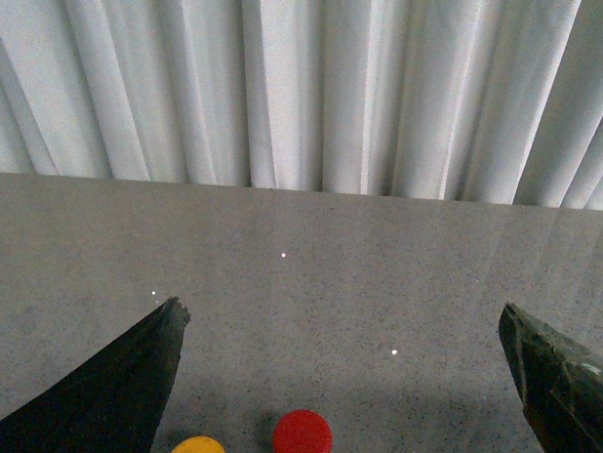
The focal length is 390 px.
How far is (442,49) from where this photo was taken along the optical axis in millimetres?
567

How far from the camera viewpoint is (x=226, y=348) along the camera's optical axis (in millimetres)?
401

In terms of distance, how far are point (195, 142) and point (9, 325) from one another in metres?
0.401

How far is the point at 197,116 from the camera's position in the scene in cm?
67.1

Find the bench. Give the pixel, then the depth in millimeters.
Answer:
[313, 274], 511 millimeters

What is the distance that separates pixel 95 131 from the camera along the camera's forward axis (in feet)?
2.414

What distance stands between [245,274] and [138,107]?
387mm

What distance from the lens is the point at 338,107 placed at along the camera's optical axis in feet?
2.076

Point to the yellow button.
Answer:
(197, 448)

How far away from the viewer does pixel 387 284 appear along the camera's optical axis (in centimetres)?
49.4

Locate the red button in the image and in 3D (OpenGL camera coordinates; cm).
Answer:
(303, 434), at (0.2, -13.1, -24.2)

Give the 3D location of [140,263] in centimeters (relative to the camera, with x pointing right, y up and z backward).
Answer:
(-22.1, -5.0, -53.2)

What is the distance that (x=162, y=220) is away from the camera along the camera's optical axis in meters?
0.637

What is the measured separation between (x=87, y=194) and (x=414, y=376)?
65.0 cm

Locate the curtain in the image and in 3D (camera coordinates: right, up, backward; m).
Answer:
(303,90), at (0.004, 0.225, -0.645)

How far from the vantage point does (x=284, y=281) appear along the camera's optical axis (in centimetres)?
49.8

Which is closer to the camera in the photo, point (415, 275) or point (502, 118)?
point (415, 275)

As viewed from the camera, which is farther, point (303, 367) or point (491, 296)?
point (491, 296)

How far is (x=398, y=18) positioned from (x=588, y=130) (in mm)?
339

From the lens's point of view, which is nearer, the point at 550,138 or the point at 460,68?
the point at 460,68

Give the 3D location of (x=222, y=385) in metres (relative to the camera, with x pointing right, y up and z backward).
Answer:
(-0.073, -0.148, -0.361)
